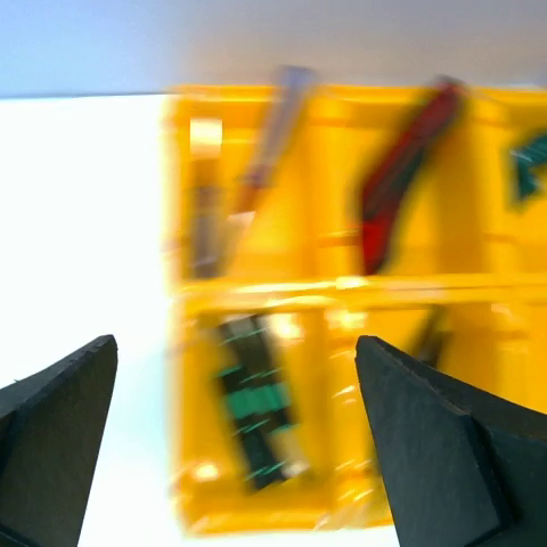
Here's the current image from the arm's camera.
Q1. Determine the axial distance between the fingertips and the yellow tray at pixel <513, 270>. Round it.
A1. About 5 in.

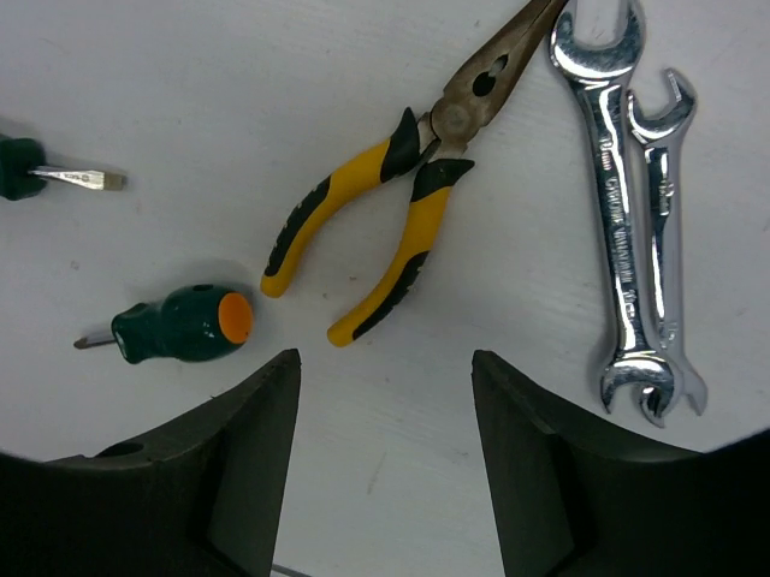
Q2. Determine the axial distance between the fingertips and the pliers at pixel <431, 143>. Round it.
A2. About 3 in.

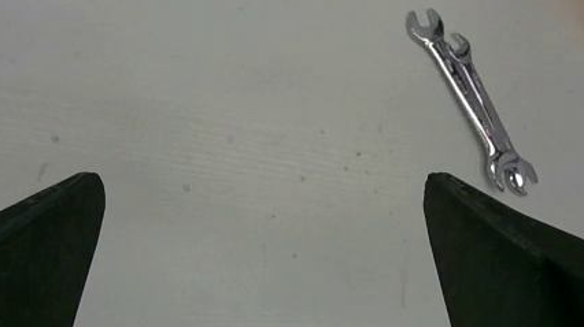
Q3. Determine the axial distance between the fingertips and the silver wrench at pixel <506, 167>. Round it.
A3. About 7 in.

